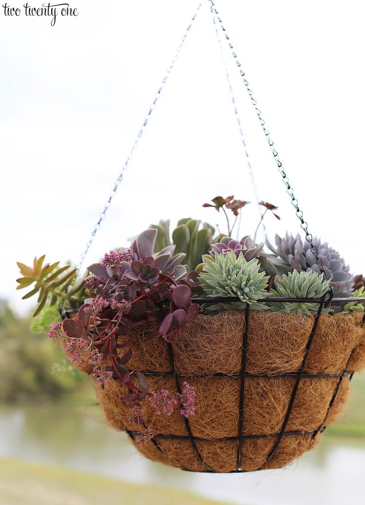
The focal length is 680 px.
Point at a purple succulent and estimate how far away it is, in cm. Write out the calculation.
Pixel: (237, 247)
Endpoints: (210, 246), (262, 249)
Span in pixels = √((262 − 210)² + (249 − 246)²) = 52 px
Real span ≈ 6.2 cm
Distance from the camera = focal length × real span ÷ span in pixels = 680 × 6.2 ÷ 52 = 81.1 cm
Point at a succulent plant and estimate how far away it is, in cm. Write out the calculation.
Pixel: (140, 256)
Endpoints: (88, 268), (184, 254)
Span in pixels = √((184 − 88)² + (268 − 254)²) = 97 px
Real span ≈ 11.0 cm
Distance from the camera = focal length × real span ÷ span in pixels = 680 × 11.0 ÷ 97 = 77.1 cm
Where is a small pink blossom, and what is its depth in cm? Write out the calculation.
Pixel: (187, 400)
Endpoints: (187, 382), (187, 417)
Span in pixels = 417 − 382 = 35 px
Real span ≈ 3.7 cm
Distance from the camera = focal length × real span ÷ span in pixels = 680 × 3.7 ÷ 35 = 71.9 cm
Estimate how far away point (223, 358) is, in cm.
75.6
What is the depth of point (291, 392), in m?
0.80
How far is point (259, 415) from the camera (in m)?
0.79
